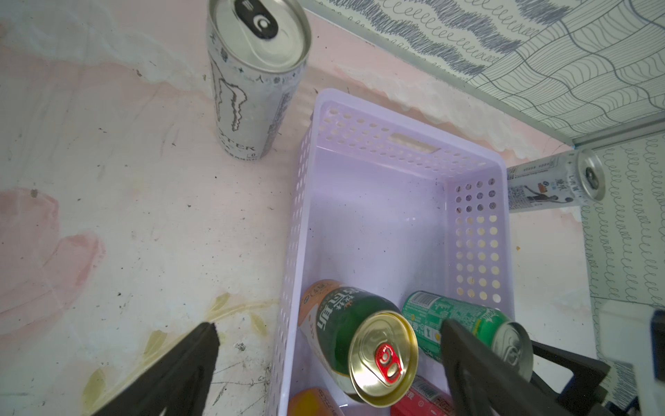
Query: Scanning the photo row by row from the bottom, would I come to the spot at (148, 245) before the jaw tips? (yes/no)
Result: no
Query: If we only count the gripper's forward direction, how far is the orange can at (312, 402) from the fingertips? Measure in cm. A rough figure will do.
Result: about 5cm
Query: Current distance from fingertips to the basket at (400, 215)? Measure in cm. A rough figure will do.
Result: about 25cm
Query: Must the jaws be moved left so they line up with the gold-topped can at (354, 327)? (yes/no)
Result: no
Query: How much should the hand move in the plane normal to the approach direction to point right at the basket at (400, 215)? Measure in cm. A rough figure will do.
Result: 10cm right / 7cm down
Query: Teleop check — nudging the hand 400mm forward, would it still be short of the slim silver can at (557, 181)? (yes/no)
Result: no
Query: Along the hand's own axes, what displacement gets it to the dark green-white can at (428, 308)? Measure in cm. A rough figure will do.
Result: 11cm right / 13cm down / 12cm forward
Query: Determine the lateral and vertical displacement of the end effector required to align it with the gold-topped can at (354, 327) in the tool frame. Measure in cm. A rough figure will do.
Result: 2cm right / 5cm down
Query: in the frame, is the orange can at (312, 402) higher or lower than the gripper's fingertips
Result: lower
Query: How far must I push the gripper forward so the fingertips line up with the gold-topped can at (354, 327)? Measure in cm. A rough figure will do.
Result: about 4cm
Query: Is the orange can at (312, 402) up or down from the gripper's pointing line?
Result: down
